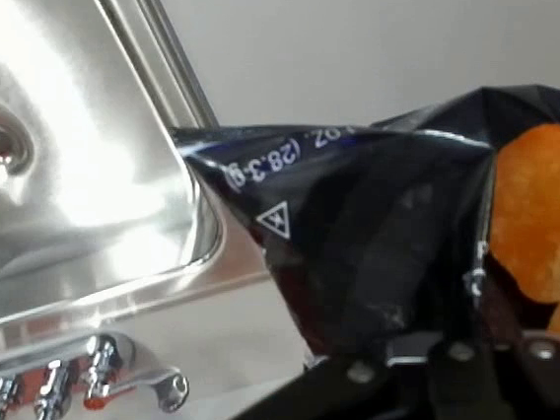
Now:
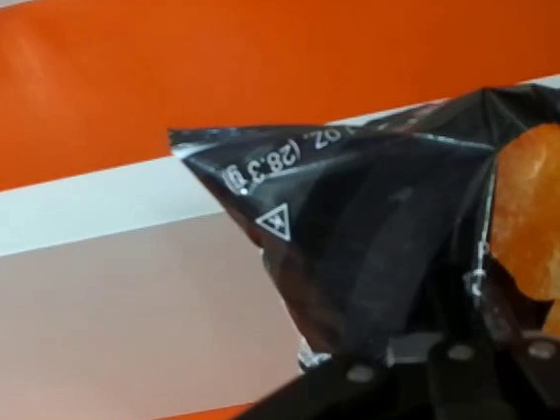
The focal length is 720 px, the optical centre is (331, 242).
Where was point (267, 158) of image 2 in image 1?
moved
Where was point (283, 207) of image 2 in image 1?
moved
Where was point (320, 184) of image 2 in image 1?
moved
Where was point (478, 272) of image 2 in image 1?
moved
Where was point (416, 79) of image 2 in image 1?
out of view
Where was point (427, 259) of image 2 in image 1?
moved
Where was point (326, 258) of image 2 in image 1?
moved
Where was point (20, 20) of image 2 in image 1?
out of view
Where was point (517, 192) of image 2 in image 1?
moved
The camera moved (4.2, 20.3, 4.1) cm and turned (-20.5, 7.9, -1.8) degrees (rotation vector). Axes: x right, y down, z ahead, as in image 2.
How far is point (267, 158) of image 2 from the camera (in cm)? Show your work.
Same point in image 1: it moved, so can't triangulate
Depth ≈ 15.2 cm
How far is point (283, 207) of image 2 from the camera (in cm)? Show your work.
Same point in image 1: it moved, so can't triangulate
Depth ≈ 15.2 cm
